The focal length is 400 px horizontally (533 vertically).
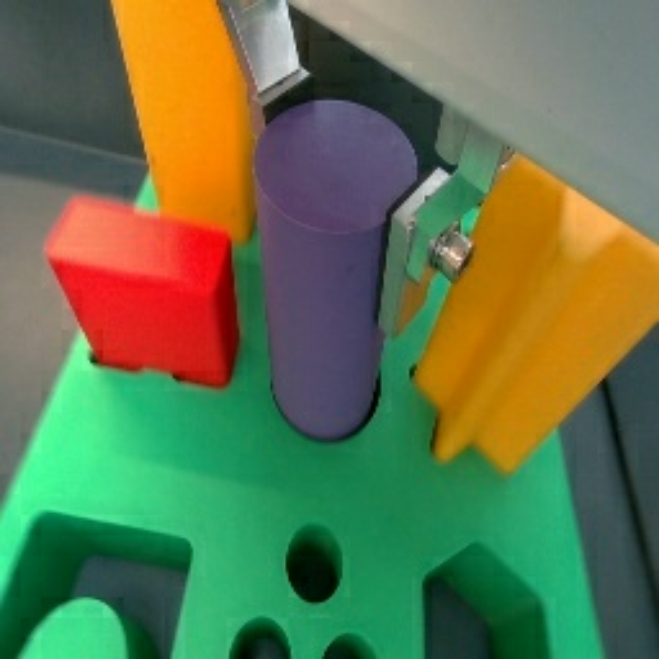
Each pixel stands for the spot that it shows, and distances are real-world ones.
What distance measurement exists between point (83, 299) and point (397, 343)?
0.140 m

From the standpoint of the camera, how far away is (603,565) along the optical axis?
21.3cm

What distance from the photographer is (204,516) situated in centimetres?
15.7

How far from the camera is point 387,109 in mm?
282

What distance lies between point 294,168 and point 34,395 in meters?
0.201

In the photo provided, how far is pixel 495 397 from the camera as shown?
0.145m

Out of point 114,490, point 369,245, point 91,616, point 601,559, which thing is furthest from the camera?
point 601,559

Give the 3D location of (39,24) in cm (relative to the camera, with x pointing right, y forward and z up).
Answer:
(-20.3, 28.6, 16.4)

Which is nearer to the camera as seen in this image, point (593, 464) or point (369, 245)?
point (369, 245)

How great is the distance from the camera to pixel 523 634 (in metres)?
0.164

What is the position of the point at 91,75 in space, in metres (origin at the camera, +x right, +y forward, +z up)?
(-0.173, 0.298, 0.143)

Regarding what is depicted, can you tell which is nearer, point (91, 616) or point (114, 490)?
point (91, 616)

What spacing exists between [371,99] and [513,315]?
0.657 ft

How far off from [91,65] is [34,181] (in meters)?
0.078

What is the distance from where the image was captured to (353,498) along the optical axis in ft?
0.546

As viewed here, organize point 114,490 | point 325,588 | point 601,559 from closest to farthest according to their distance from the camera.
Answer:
point 114,490 → point 325,588 → point 601,559

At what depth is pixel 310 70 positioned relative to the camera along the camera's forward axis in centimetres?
27.4

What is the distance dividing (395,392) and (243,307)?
0.082 metres

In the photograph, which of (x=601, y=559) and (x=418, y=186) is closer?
(x=418, y=186)

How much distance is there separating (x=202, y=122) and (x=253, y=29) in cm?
6.5

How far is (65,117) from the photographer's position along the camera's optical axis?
1.030ft

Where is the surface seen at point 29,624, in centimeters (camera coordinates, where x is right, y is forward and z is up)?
(-11.3, 15.4, -8.5)

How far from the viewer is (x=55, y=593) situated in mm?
168
